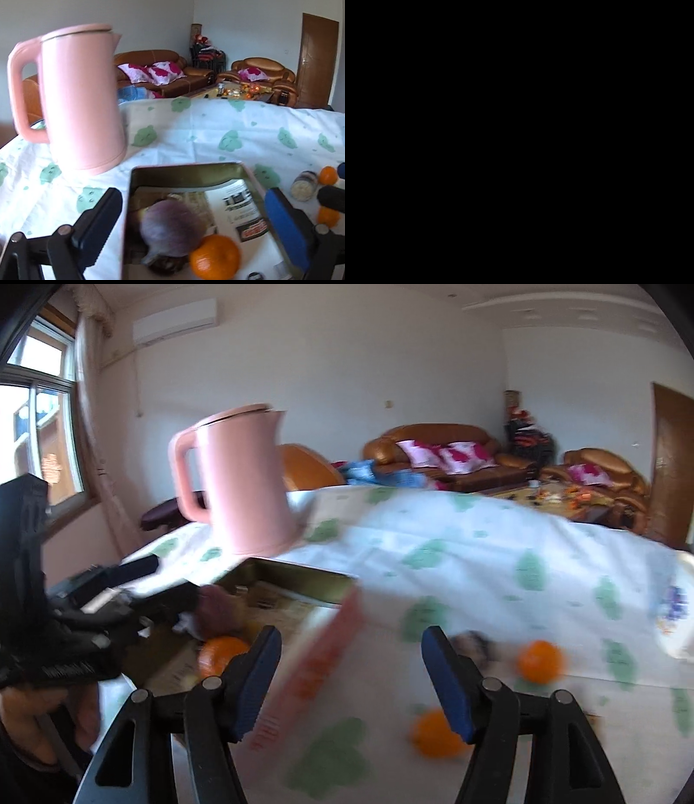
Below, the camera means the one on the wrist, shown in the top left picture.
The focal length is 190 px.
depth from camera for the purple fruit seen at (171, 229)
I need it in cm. About 13.4 cm.
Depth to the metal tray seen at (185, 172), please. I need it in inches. About 9.9 in.
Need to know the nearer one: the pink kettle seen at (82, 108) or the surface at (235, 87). The pink kettle seen at (82, 108).
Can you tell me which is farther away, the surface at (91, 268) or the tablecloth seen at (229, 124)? The tablecloth seen at (229, 124).
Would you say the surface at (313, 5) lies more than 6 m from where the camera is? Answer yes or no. No.
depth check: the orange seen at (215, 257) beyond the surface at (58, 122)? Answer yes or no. No.
